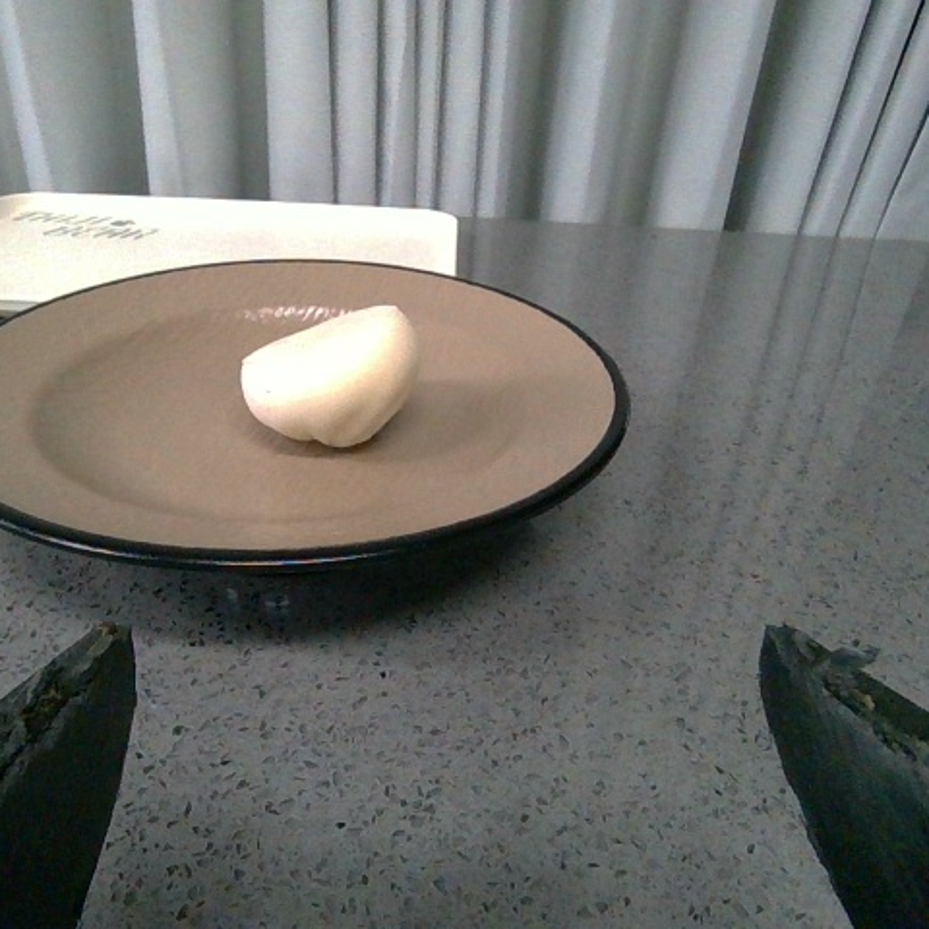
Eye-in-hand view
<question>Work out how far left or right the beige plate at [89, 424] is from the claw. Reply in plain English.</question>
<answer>Probably 104 mm left.</answer>
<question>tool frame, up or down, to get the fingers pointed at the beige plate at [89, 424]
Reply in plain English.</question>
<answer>Move down.</answer>
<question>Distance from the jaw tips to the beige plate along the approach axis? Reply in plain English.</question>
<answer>Roughly 161 mm.</answer>
